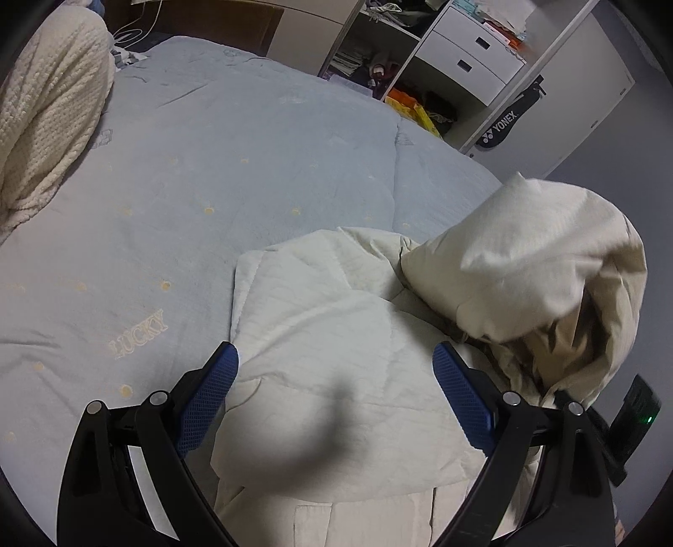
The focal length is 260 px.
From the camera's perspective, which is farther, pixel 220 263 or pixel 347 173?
pixel 347 173

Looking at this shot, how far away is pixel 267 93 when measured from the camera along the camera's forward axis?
1.592ft

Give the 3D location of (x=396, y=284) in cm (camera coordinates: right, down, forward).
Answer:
(7.1, 0.9, 29.8)

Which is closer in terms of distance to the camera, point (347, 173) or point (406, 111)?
point (347, 173)

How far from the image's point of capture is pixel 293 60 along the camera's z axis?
37.87 inches

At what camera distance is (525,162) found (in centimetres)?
150.8

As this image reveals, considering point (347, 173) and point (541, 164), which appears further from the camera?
point (541, 164)

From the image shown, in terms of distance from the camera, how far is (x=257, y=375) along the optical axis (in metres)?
0.171

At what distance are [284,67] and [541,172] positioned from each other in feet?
6.930

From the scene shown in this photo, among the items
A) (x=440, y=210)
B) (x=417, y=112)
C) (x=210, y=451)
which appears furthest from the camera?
(x=417, y=112)

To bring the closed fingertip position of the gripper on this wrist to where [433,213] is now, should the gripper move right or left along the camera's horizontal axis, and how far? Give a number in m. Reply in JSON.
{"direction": "right", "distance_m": 0.201}

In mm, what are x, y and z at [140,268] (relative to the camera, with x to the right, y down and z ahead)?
(-207, -9, 219)

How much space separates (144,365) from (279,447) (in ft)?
0.471

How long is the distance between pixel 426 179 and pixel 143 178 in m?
0.571

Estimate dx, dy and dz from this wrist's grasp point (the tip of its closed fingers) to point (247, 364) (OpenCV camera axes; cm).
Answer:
(-6.4, 2.9, 4.5)

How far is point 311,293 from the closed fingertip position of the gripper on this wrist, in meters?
0.113

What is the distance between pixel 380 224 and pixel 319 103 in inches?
15.43

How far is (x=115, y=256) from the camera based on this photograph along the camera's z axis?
0.211 m

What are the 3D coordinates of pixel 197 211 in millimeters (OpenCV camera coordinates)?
(-168, -79, 279)

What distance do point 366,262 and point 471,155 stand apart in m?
1.856

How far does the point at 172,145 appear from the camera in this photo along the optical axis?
31.4cm

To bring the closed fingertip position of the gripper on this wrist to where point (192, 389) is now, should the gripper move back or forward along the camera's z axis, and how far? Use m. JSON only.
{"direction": "back", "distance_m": 0.057}

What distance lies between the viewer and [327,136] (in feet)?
1.545

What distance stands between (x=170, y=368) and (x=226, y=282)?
0.106 m

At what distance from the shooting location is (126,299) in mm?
197

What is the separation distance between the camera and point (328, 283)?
0.255 meters

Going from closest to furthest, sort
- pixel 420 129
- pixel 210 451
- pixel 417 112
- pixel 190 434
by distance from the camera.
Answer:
pixel 190 434 < pixel 210 451 < pixel 420 129 < pixel 417 112
